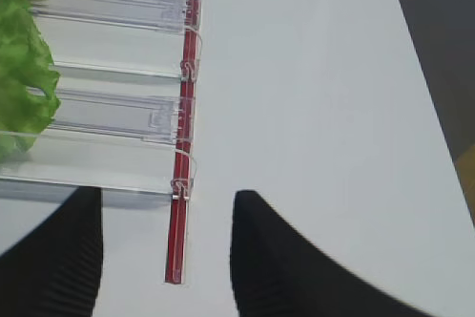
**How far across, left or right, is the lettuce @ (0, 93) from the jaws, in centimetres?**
left: 10.6 cm

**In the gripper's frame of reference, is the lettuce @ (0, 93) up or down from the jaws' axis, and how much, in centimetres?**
down: 2.5 cm

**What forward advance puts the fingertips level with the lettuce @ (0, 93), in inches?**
6.7 in

